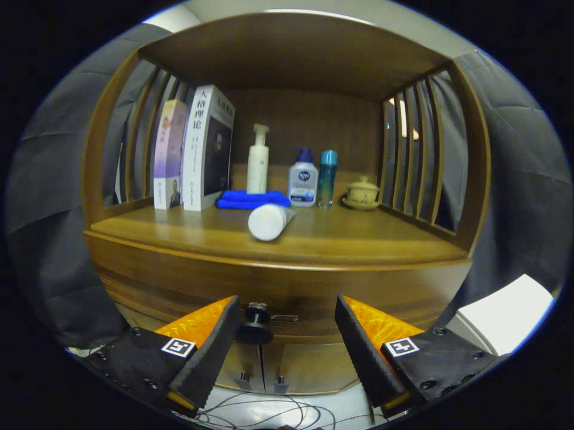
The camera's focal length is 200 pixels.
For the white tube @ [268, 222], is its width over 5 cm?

no

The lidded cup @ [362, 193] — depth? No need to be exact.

roughly 39 cm

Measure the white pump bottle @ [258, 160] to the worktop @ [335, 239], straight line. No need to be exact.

roughly 25 cm

